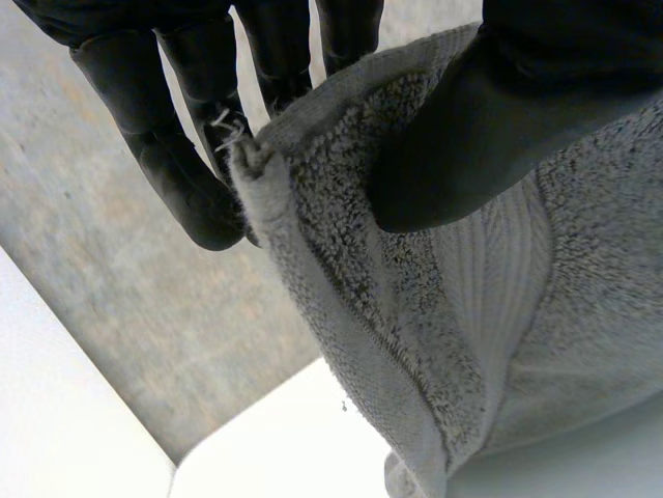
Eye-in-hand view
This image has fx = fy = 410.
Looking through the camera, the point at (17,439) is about 44.2cm away.
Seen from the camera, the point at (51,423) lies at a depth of 49.7cm.
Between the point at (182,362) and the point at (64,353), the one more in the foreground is the point at (64,353).
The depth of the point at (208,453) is 66.2cm.
